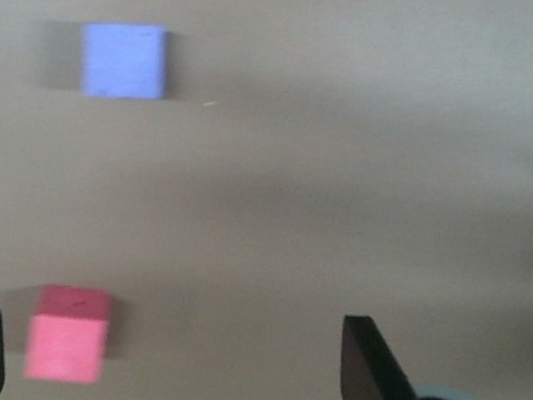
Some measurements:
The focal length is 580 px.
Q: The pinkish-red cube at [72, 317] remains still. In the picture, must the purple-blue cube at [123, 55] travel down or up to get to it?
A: down
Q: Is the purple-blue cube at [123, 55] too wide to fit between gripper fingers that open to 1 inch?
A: yes
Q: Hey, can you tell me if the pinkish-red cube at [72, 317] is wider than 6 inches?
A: no
